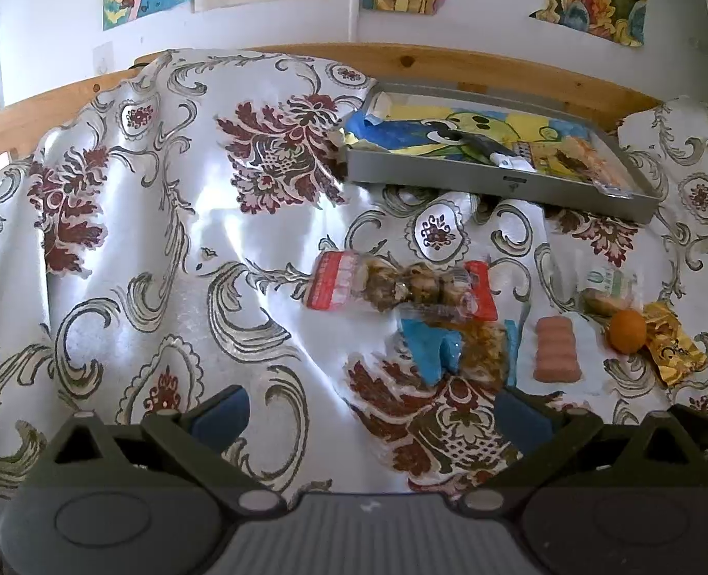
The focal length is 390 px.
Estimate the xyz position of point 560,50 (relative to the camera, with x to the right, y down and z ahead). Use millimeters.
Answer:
(356, -422, 505)

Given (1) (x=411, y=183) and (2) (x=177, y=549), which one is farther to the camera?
(1) (x=411, y=183)

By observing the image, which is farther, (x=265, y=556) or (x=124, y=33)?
(x=124, y=33)

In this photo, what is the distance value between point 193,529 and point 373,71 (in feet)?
2.001

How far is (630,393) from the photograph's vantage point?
214mm

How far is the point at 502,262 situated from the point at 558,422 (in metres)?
0.240

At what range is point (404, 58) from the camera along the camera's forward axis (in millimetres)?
512

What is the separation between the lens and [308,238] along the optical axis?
32.9 centimetres

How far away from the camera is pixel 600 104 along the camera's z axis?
0.486 m

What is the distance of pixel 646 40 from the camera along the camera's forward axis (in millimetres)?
442

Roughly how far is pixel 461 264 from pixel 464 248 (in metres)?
0.019

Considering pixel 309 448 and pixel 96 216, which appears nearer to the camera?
pixel 309 448

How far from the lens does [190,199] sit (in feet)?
0.912

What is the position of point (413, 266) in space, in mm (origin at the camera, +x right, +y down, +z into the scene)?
(47, -16, 300)

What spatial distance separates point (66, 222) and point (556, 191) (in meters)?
0.452

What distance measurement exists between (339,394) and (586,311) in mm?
237

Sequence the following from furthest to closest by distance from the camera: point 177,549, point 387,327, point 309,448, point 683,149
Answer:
1. point 683,149
2. point 387,327
3. point 309,448
4. point 177,549

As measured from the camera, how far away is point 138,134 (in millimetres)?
336

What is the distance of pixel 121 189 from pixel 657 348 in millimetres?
493

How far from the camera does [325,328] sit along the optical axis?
0.895ft

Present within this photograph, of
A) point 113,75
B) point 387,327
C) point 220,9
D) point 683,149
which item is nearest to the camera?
point 387,327

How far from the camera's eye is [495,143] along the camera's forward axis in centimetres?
40.3

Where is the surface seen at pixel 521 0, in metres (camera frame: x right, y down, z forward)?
(0.277, -0.494, 0.469)
